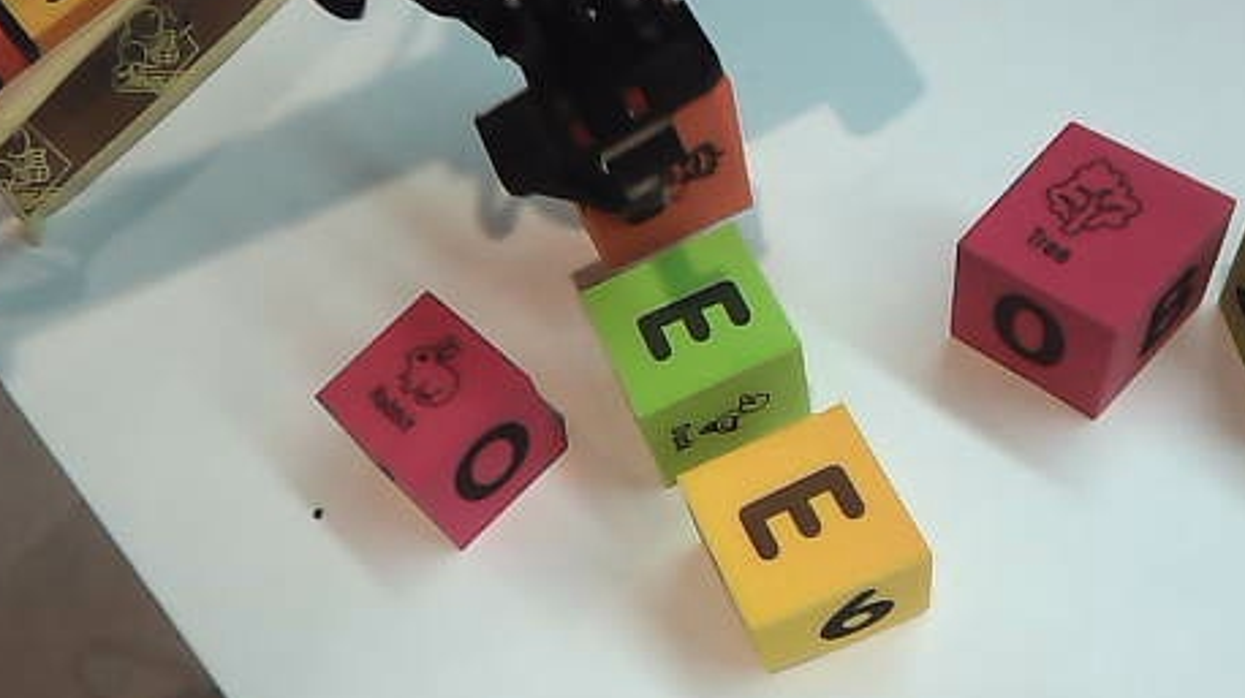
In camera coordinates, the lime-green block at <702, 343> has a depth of 0.358m.
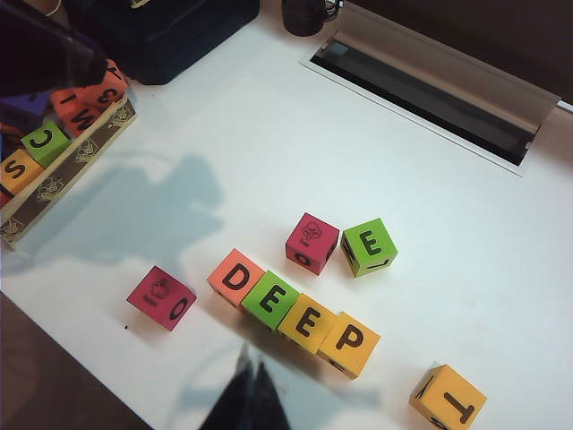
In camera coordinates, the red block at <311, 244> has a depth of 0.500m.
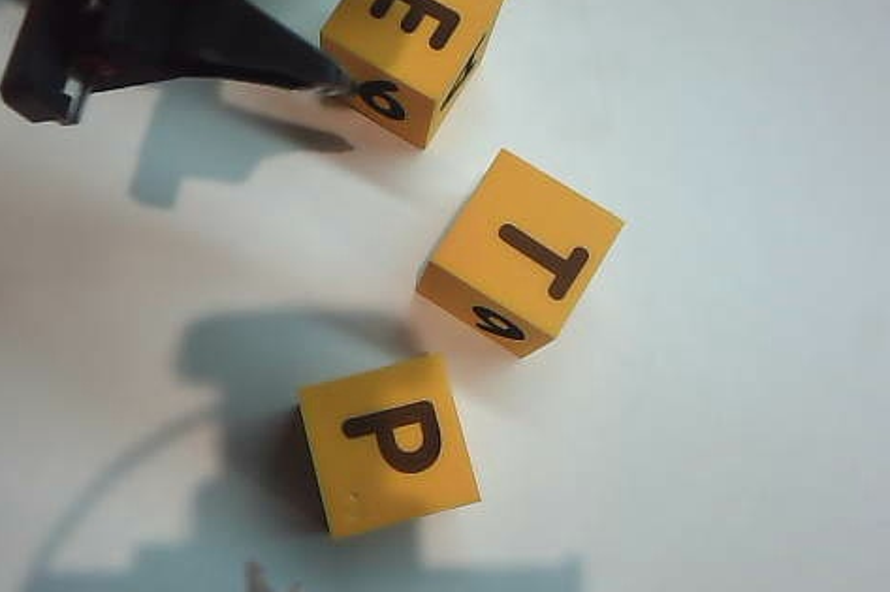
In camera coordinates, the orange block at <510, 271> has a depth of 0.294m.
